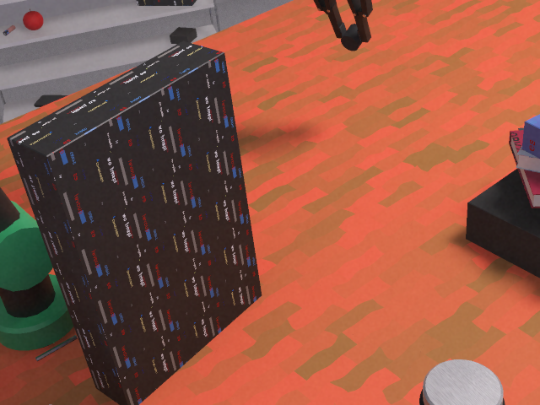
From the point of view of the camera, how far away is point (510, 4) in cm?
150.4

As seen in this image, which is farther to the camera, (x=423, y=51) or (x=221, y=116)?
(x=423, y=51)

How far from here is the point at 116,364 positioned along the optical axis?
75.7 centimetres

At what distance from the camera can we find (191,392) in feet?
2.661

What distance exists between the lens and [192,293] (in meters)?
0.814

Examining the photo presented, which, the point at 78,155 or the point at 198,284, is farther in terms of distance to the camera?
the point at 198,284

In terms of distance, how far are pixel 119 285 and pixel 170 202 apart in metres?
0.090

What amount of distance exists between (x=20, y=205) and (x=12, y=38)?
1540mm

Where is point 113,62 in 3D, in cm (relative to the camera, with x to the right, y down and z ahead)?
(-51.9, -46.6, 259.6)

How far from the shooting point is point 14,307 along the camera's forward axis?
87.2 cm

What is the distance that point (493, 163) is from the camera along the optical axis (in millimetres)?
1085

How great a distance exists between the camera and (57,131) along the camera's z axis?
646 millimetres

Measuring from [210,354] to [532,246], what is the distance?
37.8cm

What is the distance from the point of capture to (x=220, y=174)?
0.788 meters

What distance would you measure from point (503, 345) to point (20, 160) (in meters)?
0.514

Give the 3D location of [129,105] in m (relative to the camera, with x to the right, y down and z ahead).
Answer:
(-0.120, -0.082, 0.668)

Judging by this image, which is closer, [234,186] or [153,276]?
[153,276]
